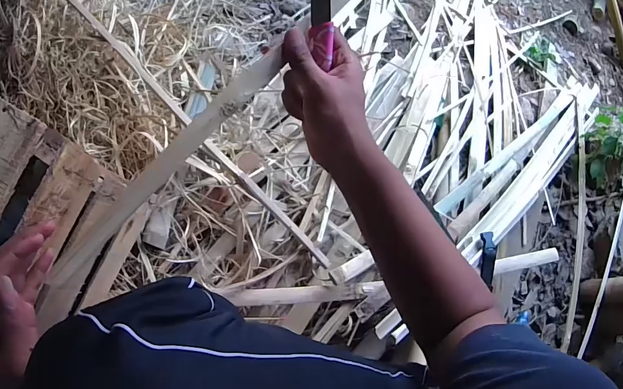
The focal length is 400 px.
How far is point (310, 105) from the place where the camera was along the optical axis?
0.344 meters

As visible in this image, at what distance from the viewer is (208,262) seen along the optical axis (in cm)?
65.4

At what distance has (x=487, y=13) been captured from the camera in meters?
0.977

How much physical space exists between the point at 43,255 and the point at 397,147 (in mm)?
644

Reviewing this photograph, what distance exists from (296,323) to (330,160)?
392 millimetres

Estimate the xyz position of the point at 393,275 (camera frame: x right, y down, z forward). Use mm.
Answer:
(85, 83, 396)

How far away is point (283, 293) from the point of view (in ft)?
2.098

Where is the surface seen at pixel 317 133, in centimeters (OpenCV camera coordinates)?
(0.5, -5.5, 35.6)

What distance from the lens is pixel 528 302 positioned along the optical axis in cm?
81.6

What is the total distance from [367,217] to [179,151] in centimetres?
18.7

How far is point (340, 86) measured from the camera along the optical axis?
34.3cm

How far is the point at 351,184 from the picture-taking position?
37.2cm

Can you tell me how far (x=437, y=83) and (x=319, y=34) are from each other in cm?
55.7

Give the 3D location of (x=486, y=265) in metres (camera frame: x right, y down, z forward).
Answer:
(0.332, 0.142, 0.687)

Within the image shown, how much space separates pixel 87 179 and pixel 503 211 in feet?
2.394

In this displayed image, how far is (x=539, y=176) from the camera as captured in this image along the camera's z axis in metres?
0.807

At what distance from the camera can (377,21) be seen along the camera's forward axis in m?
0.854

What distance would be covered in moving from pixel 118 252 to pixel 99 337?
1.457 feet
